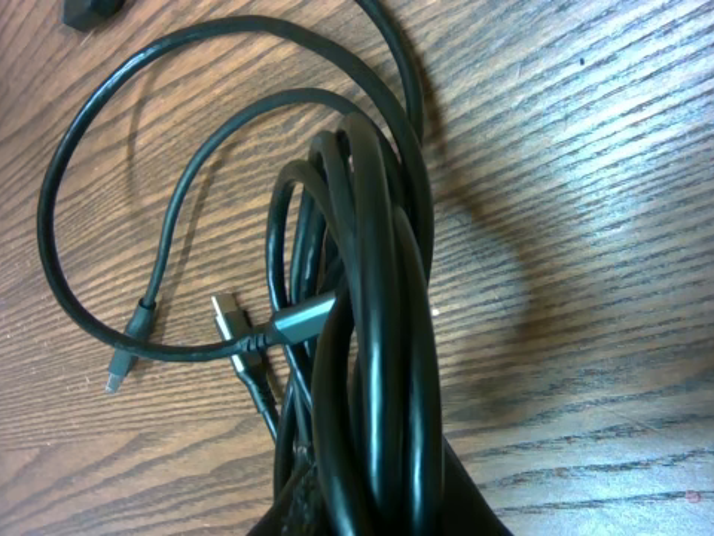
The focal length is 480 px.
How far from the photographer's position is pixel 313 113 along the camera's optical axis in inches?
5.74

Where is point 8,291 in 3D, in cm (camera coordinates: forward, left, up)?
(28.0, 19.1, -1.3)

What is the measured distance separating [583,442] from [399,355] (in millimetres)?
80

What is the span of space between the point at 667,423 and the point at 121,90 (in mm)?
215

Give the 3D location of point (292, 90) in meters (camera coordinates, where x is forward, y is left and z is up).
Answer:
(0.144, 0.019, 0.053)

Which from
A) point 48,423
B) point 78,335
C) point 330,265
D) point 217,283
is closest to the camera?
point 330,265

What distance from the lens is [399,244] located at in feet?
0.236

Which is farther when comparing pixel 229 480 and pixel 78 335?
pixel 78 335

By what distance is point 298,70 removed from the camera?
0.480 feet

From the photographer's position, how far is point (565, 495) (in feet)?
0.391

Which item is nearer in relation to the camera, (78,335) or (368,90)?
(368,90)

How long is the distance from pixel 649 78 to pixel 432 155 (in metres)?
0.052

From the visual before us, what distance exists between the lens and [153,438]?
22.2 centimetres

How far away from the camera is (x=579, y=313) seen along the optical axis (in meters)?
0.111

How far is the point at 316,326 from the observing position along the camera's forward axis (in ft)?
0.423

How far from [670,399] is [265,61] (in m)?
0.145

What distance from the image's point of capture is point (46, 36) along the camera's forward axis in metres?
0.220

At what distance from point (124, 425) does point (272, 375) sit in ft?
0.348

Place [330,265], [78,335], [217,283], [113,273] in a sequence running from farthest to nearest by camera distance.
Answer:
[78,335]
[113,273]
[217,283]
[330,265]

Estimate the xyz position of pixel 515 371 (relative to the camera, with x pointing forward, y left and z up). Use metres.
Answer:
(0.122, -0.041, -0.027)

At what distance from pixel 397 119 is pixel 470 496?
3.24 inches

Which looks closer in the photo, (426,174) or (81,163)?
(426,174)

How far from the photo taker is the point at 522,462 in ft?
0.410
